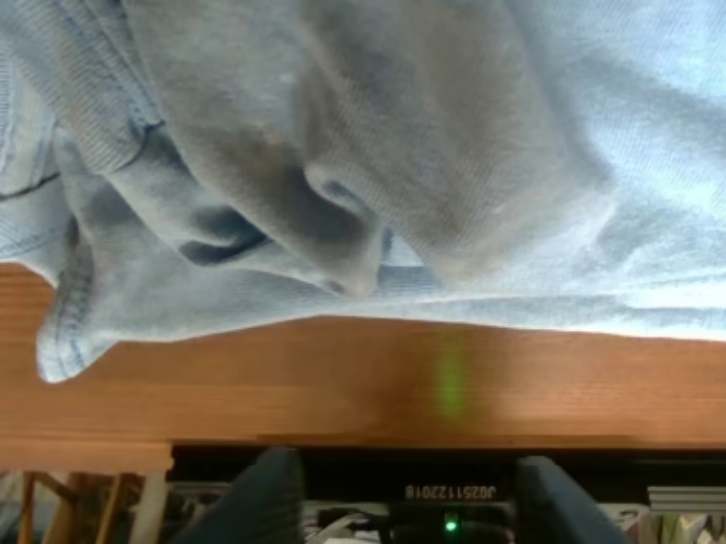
With respect to the gripper tips, the lateral displacement of the cloth at pixel x=633, y=125 is 4.5 cm right.
To be level with the cloth at pixel x=633, y=125, the gripper must still advance 5.5 cm.
